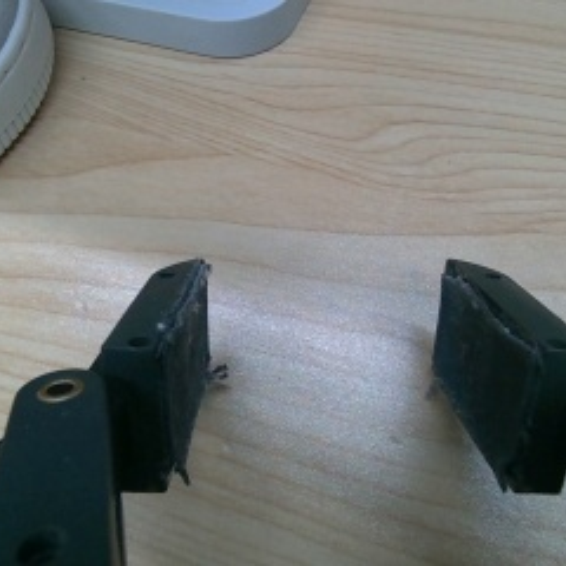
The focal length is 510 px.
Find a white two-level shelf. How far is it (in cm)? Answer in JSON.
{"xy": [185, 24], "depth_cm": 15.5}
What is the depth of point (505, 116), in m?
0.14
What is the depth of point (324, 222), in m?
0.13
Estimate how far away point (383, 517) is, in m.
0.09
